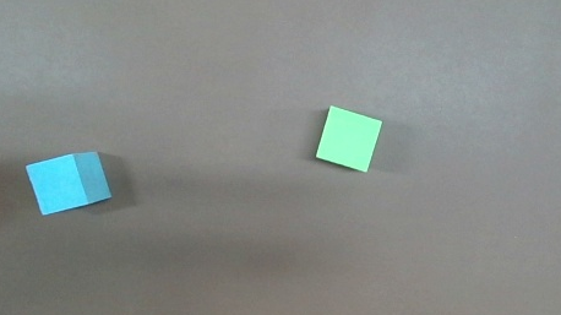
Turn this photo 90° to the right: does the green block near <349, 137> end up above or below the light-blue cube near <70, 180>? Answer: below
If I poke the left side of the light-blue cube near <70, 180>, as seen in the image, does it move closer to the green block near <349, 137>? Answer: yes
